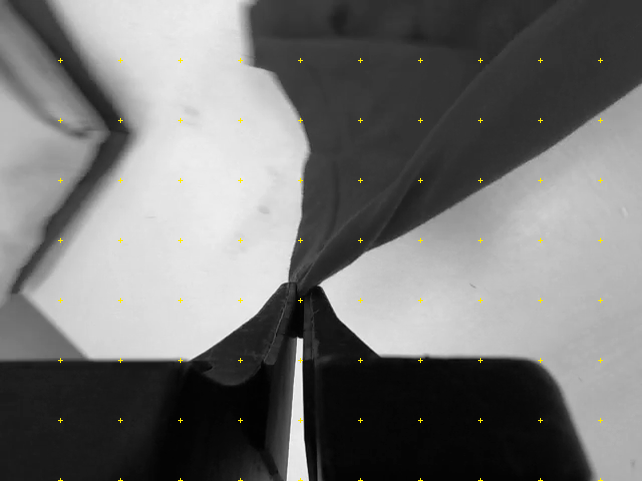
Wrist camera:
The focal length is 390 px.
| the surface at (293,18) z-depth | 9.1 in. |
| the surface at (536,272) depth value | 9.7 in. |
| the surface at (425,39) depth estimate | 8.4 in. |
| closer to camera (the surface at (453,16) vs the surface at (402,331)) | The surface at (453,16). |
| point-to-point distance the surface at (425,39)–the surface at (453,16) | 0.7 in. |
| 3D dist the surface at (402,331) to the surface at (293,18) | 8.7 in. |
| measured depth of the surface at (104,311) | 15.0 in. |
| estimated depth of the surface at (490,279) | 10.1 in. |
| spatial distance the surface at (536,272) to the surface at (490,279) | 1.1 in. |
